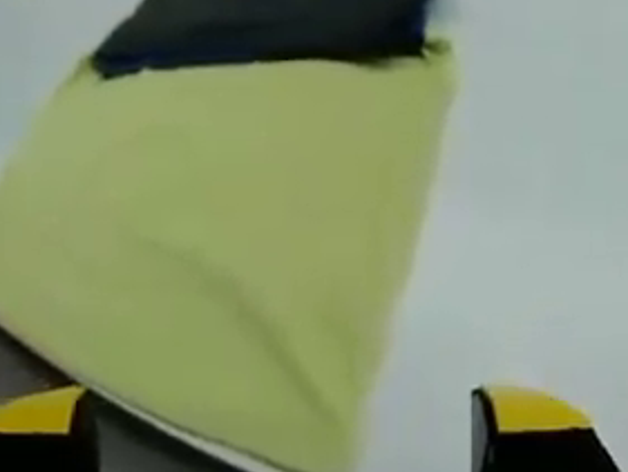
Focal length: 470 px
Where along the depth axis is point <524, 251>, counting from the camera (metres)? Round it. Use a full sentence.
From where the picture was taken, point <524, 251> is about 0.19 metres away.

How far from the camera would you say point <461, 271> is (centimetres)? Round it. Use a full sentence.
In this image, the depth of point <461, 271> is roughly 19 centimetres.

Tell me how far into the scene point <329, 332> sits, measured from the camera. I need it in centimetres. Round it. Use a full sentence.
The range from the camera to point <329, 332> is 20 centimetres.

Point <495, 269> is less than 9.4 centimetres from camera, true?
no

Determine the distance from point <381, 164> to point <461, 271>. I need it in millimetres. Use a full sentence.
The 3D distance between point <381, 164> and point <461, 271> comes to 72 millimetres.

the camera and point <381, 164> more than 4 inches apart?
yes

